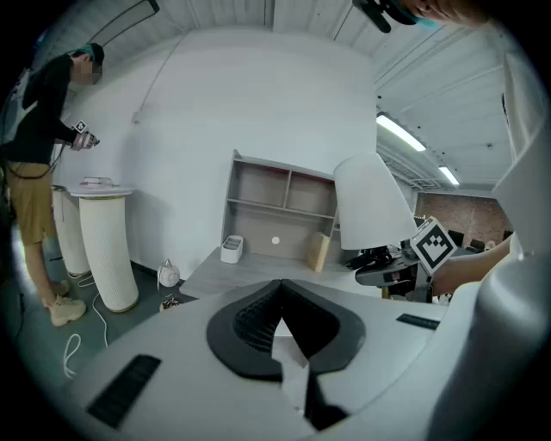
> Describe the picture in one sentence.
A wide-angle gripper camera view shows a room with a white wall, a grey desk with shelves, a person in shorts standing at the left, and a hand-held device with a black-and-white marker at the right.
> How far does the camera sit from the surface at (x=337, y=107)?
Approximately 74.8 cm
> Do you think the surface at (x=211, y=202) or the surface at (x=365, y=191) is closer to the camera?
The surface at (x=365, y=191)
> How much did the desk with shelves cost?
The photo doesn't show what the desk cost, so I can't tell.
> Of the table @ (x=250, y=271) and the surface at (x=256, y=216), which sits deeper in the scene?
The surface at (x=256, y=216)
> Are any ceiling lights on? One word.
Yes
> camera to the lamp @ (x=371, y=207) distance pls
Approximately 21.3 cm
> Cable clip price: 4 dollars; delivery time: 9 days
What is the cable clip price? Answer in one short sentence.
The cable clip price is 4 dollars.
